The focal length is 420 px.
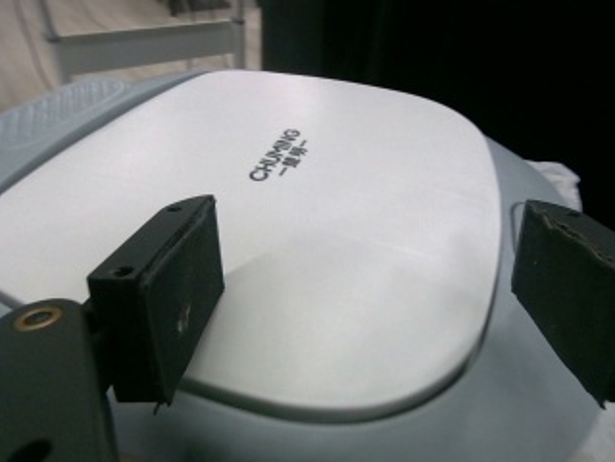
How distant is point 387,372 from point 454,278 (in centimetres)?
3.8

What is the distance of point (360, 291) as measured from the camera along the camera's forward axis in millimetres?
110

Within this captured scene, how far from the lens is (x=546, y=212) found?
0.090m

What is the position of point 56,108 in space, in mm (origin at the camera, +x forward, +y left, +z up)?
(169, 96, 47)

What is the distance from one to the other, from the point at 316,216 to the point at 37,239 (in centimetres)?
7.8

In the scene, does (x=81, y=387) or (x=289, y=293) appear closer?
(x=81, y=387)

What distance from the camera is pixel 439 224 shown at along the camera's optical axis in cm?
13.2

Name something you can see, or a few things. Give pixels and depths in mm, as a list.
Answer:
- lid (252,260): 114 mm

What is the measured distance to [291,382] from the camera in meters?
0.091

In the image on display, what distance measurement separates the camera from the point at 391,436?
85 mm

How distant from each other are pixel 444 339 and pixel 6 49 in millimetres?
2940

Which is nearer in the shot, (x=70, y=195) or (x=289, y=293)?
(x=289, y=293)

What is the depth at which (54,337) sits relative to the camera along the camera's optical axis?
65 millimetres

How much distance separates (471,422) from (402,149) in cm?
10.6

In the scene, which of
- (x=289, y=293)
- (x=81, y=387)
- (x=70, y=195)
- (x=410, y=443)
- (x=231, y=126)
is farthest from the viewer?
(x=231, y=126)

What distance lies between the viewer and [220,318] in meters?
0.088

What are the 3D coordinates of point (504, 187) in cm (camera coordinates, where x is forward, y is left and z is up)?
(15.1, -7.4, 1.6)

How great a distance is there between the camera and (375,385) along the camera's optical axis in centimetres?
9.0
